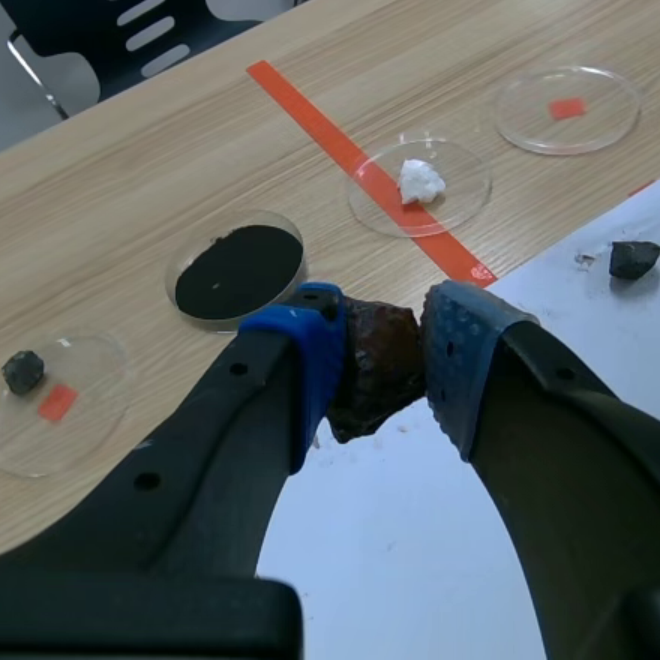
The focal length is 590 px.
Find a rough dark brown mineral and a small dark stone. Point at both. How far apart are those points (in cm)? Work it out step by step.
Rough dark brown mineral: at (383, 375), depth ≈ 14.2 cm
Small dark stone: at (633, 258), depth ≈ 29.4 cm
Gap in the image plane ≈ 14.6 cm
Depth gap = 29.4 − 14.2 = 15.2 cm
Total distance = √(gap in the image plane² + depth gap²) = √(14.6² + 15.2²) = 21.1 cm
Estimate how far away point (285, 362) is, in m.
0.11
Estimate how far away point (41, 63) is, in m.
1.05
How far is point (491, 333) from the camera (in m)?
0.11
